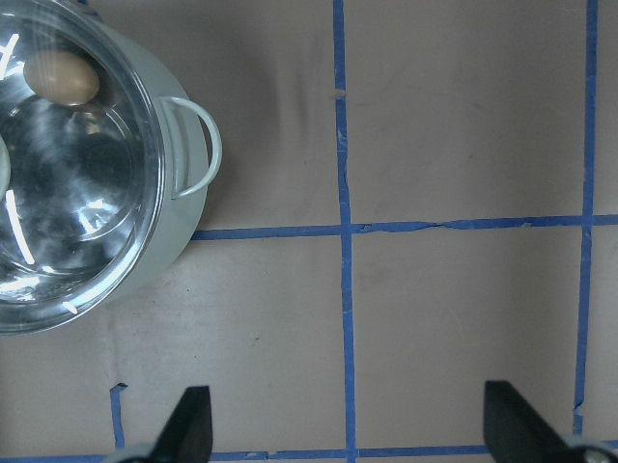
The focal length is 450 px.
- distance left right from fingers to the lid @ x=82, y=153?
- left: 21.5 centimeters
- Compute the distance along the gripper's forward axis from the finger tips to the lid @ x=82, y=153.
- 24.9 centimeters
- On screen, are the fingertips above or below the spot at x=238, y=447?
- above
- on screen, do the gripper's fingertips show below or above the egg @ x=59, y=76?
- below
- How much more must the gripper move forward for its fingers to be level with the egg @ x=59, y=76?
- 21.9 centimeters
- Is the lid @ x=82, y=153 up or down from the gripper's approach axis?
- up
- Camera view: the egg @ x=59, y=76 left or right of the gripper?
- left
